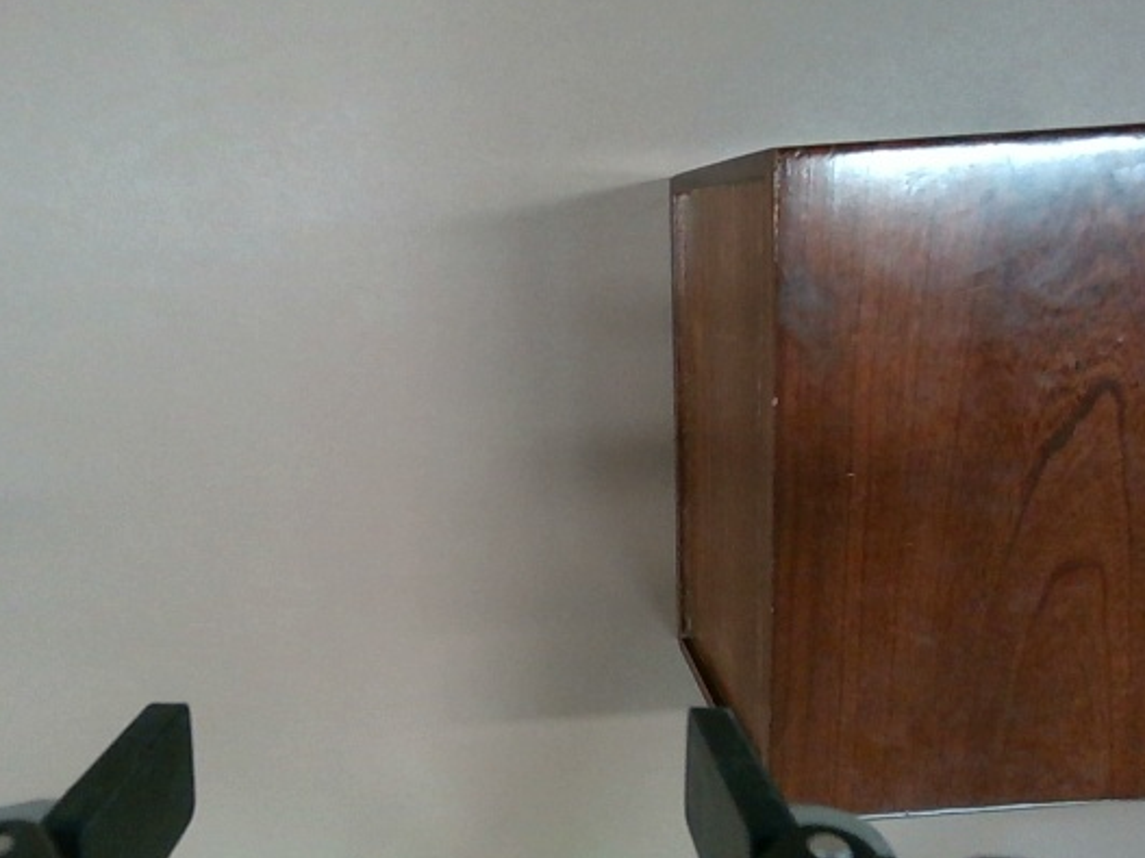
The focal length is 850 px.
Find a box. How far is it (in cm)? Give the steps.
Position in the image: (963, 468)
Opposite edges: (924, 139), (934, 806)
Span in the image = √((934 - 924)² + (806 - 139)²) = 667 px
Physical span ≈ 33.8 cm
Distance = focal length × physical span / span in the image = 850 × 33.8 / 667 = 43.1 cm
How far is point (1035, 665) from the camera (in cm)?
42.5
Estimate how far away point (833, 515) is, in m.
0.406
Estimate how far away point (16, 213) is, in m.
0.574
